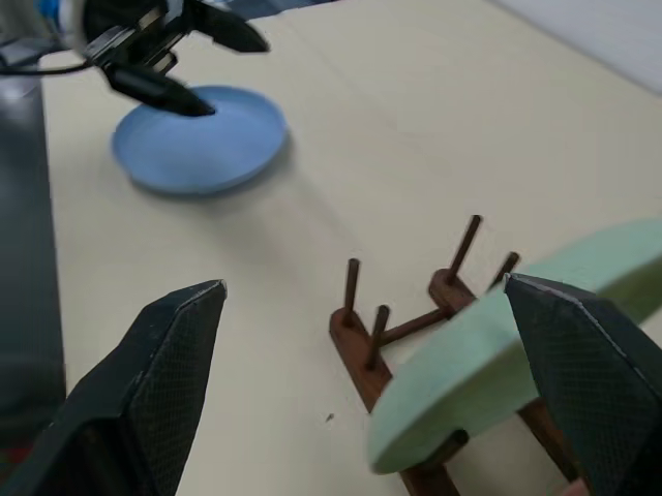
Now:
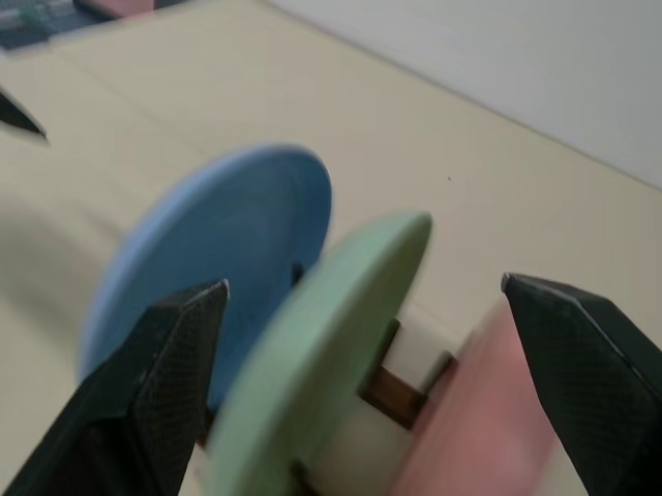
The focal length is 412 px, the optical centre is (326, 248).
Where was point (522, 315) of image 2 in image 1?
on the gripper
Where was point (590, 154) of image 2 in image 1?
out of view
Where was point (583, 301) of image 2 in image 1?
on the gripper
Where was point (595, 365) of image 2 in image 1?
on the gripper
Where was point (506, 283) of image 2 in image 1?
on the gripper
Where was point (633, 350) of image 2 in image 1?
on the gripper
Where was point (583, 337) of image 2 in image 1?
on the gripper
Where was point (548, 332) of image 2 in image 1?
on the gripper
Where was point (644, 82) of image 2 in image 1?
out of view
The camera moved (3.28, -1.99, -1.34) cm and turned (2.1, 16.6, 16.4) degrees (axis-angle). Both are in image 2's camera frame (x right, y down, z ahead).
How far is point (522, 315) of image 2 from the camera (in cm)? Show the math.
Same point in image 1: it moves with the camera, so can't triangulate
Depth by eye ≈ 9.3 cm
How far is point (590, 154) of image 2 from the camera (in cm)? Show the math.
Same point in image 1: out of view, so can't triangulate
Depth by eye ≈ 53.1 cm
